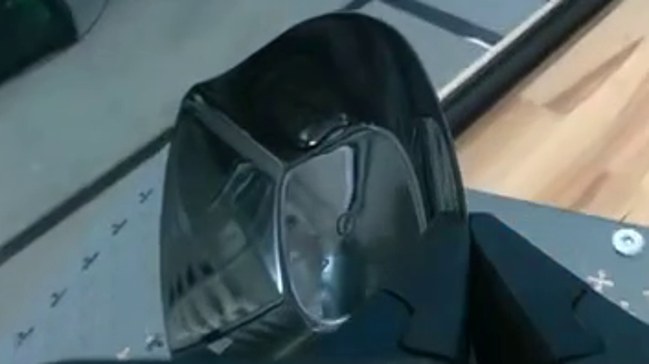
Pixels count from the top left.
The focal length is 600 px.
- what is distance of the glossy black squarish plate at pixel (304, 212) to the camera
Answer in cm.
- 15.0 centimetres
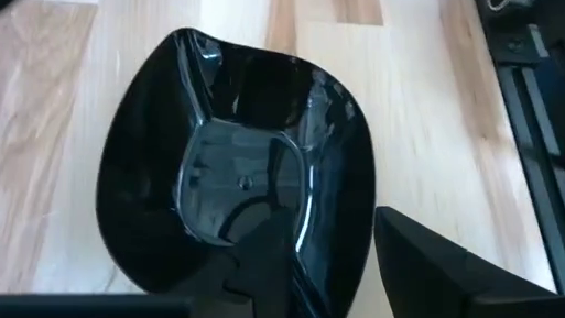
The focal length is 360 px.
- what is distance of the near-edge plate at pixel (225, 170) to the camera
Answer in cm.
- 12.8 centimetres
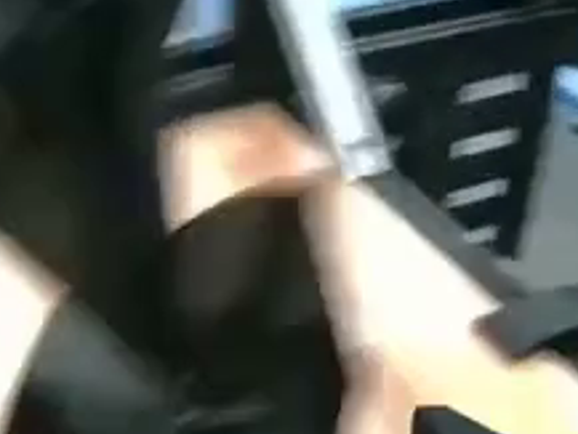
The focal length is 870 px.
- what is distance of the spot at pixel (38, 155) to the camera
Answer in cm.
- 16.3 centimetres
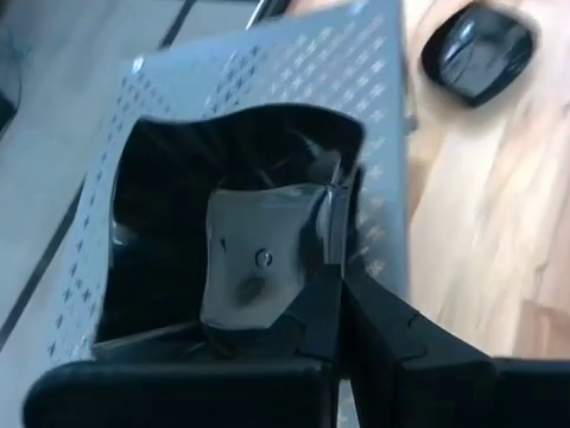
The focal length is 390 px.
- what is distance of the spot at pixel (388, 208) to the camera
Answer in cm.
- 18.0 centimetres
